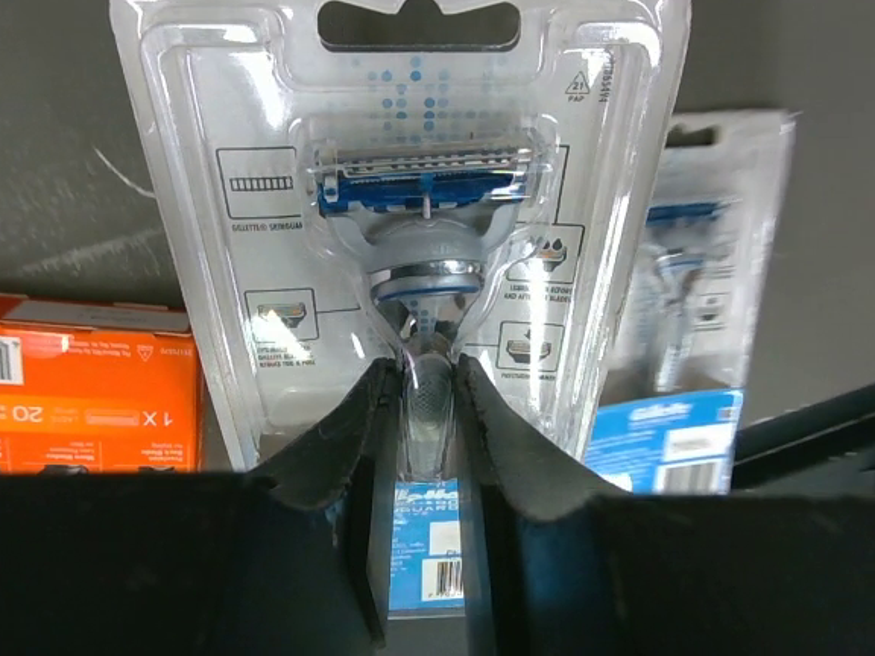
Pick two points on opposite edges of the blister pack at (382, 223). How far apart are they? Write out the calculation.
Real size ≈ 9.3 cm
Opposite edges: (164, 222), (640, 225)
Size in the image = √((640 - 164)² + (225 - 222)²) = 476 px
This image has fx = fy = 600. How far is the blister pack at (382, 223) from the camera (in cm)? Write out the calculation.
Distance from the camera = focal length · real size / size in the image = 600 · 9.3 / 476 = 11.7 cm
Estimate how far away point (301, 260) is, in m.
0.117
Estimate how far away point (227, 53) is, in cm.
9.6
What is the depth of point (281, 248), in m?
0.115
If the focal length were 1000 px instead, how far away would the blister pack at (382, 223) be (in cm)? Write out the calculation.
Distance from the camera = focal length · real size / size in the image = 1000 · 9.3 / 476 = 19.5 cm
